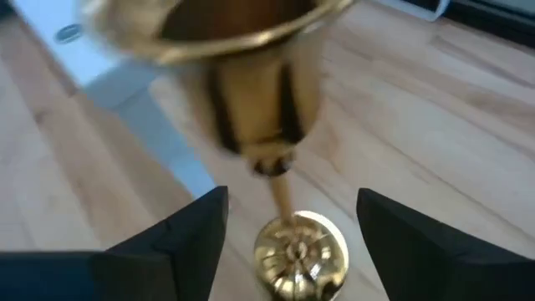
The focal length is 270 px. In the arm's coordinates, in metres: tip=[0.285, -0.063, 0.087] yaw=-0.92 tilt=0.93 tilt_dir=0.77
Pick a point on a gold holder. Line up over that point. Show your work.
Gold holder: at (287, 238)
Spot straight below the gripper: (304, 249)
Gap right in the image ≈ -0.011 m
Gap up in the image ≈ 0.008 m
Image right, in the arm's axes = (cos(yaw), sin(yaw)) = (cos(-0.92), sin(-0.92)) = (0.606, -0.796)
Image up, in the arm's axes = (-sin(yaw), cos(yaw)) = (0.796, 0.606)
Move = gap right × image right + gap up × image up = -0.011 × (0.606, -0.796) + 0.008 × (0.796, 0.606) = (0.000, 0.014) m
New position = tip + move = (0.285, -0.063) + (0.000, 0.014) = (0.285, -0.049) m
Length of the move = √(0.000² + 0.014²) = 0.014 m
Lined up already (within 0.02 m)? 0.014 < 0.02, so yes
